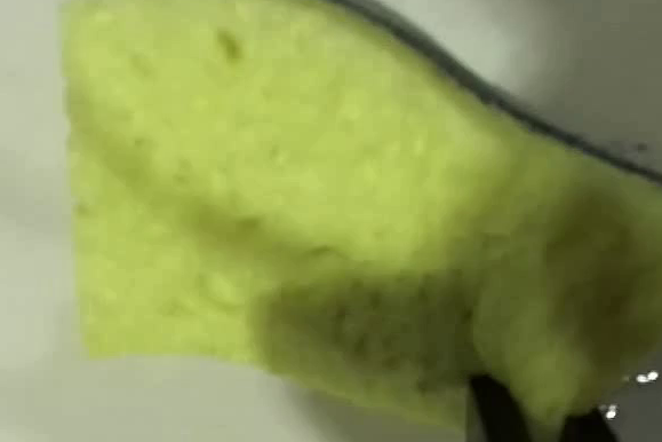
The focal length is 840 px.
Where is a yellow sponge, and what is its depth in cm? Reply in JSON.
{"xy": [249, 148], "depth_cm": 15.5}
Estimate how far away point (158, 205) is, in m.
0.166
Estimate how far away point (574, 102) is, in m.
0.145
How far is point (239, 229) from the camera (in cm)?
16.4
